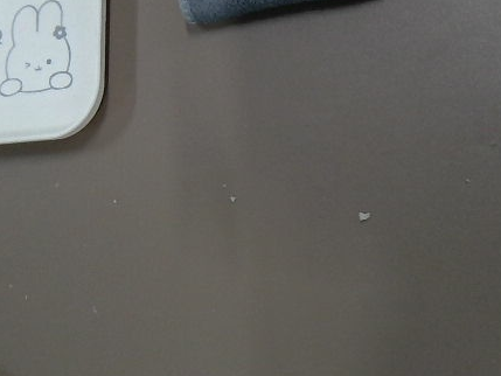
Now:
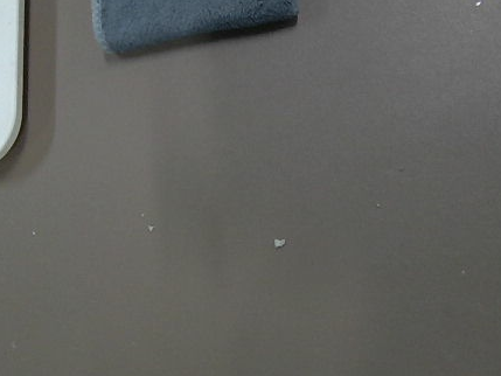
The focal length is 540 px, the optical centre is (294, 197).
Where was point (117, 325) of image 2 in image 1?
[198, 293]
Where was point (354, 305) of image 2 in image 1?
[440, 280]
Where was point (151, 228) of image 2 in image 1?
[233, 198]
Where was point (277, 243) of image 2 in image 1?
[361, 216]
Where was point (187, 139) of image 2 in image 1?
[270, 111]
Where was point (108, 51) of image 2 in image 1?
[191, 22]
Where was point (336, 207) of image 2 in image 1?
[424, 181]
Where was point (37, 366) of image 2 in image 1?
[118, 330]
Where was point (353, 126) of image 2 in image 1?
[443, 100]
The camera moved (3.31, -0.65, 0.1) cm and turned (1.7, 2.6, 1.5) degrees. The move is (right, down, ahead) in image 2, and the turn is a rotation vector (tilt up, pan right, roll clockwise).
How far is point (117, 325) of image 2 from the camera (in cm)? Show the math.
Same point in image 1: (198, 293)
Lens distortion: small
Without the rotation = (198, 293) rotated by (-1.7, -2.6, -1.5) degrees = (175, 313)
Parallax in x = 175 - 117 = 58 px
Pixels from centre = 175 - 294 = -119 px
Depth = (focal length * move right - pixels from centre * move ahead) / parallax = (540 * 3.31 - (-119) * 0.1) / 58 = (1787.4 - (-11.9)) / 58 = 1799.3 / 58 = 31.0 cm
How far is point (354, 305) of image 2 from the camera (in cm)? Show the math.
Same point in image 1: (440, 280)
Lens distortion: small
Without the rotation = (440, 280) rotated by (-1.7, -2.6, -1.5) degrees = (417, 292)
Parallax in x = 417 - 354 = 63 px
Pixels from centre = 417 - 294 = 123 px
Depth = (focal length * move right - pixels from centre * move ahead) / parallax = (540 * 3.31 - 123 * 0.1) / 63 = (1787.4 - 12.3) / 63 = 1775.1 / 63 = 28.2 cm
